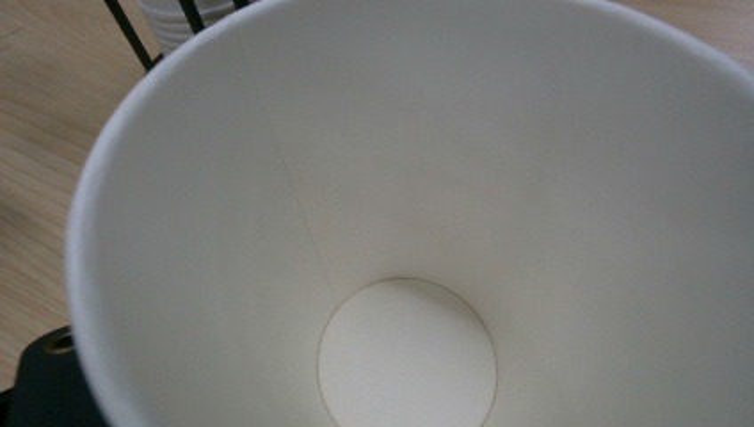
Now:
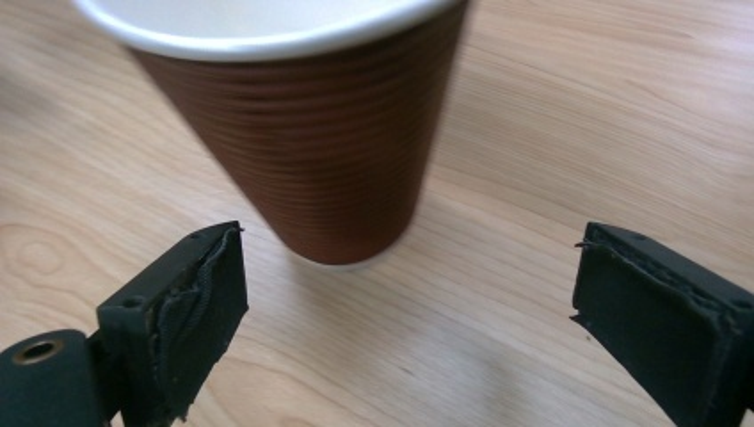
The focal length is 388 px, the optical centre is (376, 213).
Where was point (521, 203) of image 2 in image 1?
hidden
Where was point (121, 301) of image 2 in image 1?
on the gripper
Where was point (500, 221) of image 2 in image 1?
hidden
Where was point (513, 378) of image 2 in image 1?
out of view
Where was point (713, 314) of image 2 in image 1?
out of view
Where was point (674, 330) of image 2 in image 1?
on the gripper
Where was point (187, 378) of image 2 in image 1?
on the gripper
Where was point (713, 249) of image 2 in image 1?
out of view
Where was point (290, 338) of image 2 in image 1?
out of view
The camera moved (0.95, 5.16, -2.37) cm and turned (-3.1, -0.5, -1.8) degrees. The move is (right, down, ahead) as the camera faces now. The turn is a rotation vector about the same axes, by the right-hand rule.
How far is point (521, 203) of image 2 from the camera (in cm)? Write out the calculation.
Same point in image 1: hidden, so can't triangulate
Depth by eye ~ 17.0 cm
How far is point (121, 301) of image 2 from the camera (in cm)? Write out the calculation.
Same point in image 1: it moves with the camera, so can't triangulate
Depth by eye ~ 5.9 cm
